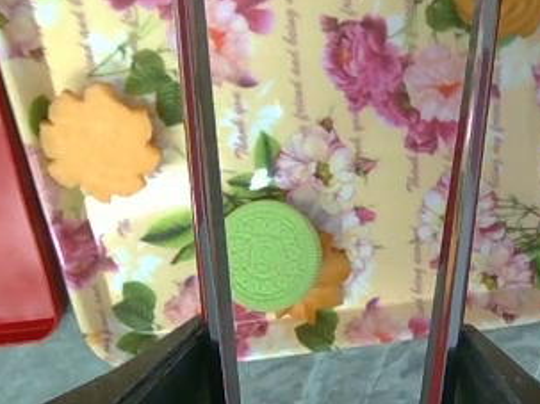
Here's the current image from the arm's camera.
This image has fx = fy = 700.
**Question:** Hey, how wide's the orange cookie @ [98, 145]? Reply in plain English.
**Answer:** A gripper closing on the orange cookie @ [98, 145] needs an opening of about 40 mm.

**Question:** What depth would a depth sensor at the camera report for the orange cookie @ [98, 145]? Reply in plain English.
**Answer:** The orange cookie @ [98, 145] appears at a camera distance of 254 mm.

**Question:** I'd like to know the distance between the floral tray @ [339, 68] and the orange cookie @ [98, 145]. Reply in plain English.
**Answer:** Straight-line distance, the floral tray @ [339, 68] to the orange cookie @ [98, 145]: 93 mm.

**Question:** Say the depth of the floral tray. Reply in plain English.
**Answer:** The floral tray sits 264 mm from the camera.

